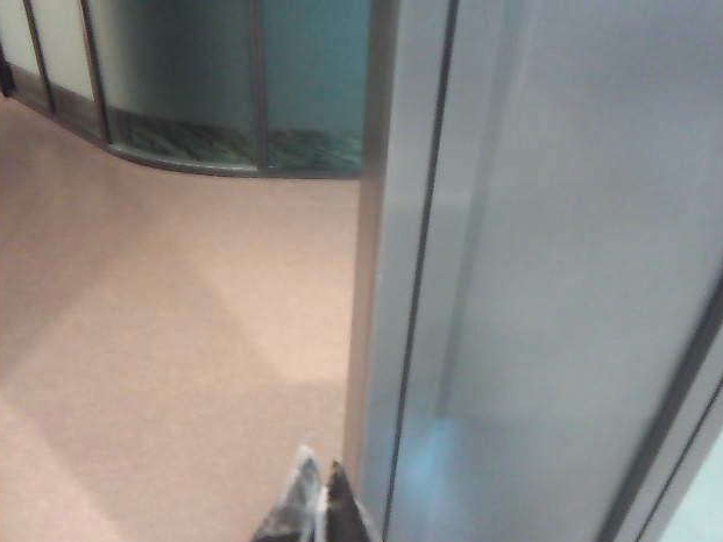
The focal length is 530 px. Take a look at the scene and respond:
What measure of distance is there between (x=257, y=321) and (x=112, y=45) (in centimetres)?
189.3

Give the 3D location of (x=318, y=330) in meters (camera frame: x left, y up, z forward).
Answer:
(0.142, -0.198, 1.745)

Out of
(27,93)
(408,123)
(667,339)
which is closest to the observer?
(408,123)

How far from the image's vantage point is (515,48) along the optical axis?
0.896 feet

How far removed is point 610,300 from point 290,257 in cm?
186.2

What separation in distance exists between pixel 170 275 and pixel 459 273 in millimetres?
1808

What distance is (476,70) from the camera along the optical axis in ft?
0.888

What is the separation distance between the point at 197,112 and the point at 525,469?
2.823 m

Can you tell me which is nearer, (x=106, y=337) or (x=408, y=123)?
(x=408, y=123)

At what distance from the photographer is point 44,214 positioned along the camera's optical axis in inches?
90.84

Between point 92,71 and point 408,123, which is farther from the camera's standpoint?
point 92,71

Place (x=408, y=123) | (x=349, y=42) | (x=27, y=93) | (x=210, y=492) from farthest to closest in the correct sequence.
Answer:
(x=27, y=93)
(x=349, y=42)
(x=210, y=492)
(x=408, y=123)

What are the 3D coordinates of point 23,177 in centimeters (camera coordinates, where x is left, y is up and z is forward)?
(164.8, 45.8, 262.3)

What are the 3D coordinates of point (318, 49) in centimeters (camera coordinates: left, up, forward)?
(22.2, 114.8, 274.9)

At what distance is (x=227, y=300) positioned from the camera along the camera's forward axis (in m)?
1.856

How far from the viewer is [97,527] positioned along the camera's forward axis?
1.099 metres

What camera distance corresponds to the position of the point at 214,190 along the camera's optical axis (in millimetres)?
2711

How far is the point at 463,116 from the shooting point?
0.280 metres

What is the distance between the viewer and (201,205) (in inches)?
99.91

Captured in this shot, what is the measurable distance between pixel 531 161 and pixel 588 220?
62mm

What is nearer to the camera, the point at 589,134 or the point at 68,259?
the point at 589,134

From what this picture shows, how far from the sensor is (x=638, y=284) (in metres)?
0.366

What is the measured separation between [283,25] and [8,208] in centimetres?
152.6
